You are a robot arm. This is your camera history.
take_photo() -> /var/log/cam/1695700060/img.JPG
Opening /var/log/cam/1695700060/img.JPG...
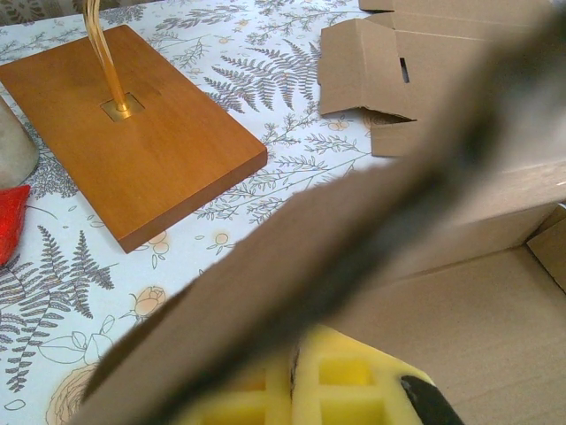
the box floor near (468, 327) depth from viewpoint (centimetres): 21
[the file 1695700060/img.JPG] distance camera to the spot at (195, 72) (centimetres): 33
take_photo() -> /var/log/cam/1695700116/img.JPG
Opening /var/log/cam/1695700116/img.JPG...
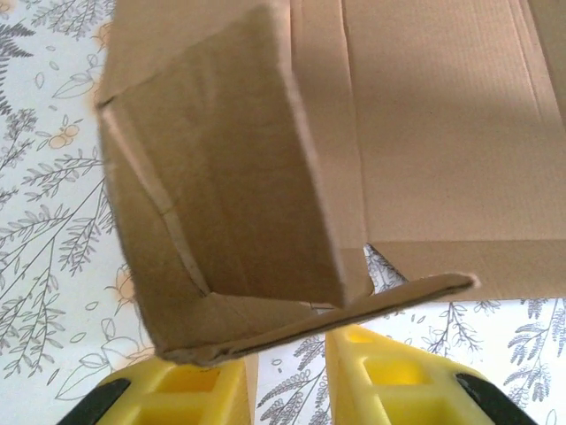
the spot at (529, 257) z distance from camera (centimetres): 20
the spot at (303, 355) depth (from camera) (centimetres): 17
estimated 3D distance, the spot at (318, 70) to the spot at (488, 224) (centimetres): 14
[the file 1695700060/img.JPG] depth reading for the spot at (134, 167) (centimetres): 24
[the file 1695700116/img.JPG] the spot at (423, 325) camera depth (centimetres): 18
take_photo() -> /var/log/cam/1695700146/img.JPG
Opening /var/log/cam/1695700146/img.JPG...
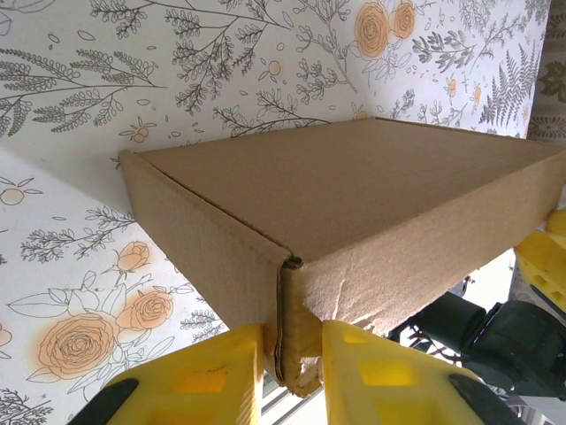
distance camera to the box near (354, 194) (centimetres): 12
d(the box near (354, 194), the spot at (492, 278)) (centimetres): 59
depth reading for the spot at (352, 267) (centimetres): 9
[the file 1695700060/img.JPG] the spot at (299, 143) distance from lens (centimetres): 28
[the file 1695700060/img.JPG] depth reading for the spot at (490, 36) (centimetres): 38
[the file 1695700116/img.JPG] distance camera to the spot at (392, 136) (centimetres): 22
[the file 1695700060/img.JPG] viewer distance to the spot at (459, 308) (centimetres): 22
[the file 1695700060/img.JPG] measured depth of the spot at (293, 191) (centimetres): 26
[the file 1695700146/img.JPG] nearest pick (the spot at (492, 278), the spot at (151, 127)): spot at (151, 127)
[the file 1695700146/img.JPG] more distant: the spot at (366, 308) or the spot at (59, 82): spot at (59, 82)
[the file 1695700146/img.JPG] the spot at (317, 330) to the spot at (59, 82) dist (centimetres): 16
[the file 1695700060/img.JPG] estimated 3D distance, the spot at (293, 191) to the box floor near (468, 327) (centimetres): 15
